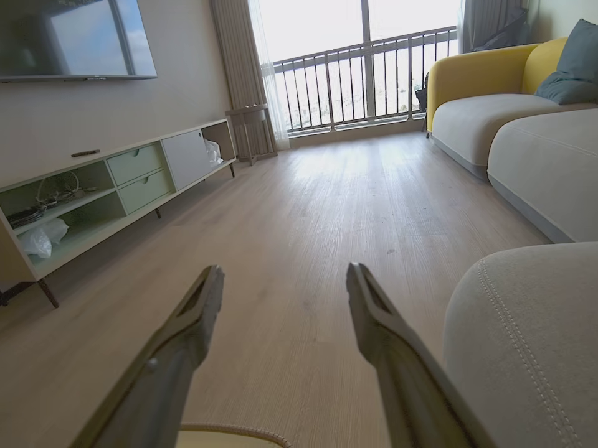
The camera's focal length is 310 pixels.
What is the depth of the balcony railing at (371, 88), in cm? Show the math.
Actual span ≈ 75.0 cm
Edge pixels: (363, 43), (378, 119)
Apparent span = sqrt((378 - 363)^2 + (119 - 43)^2) = 77 px
Depth = focal length * actual span / apparent span = 310 * 75.0 / 77 = 301.9 cm
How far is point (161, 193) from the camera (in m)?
1.722
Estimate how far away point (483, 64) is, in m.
2.042
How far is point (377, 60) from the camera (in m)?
3.048
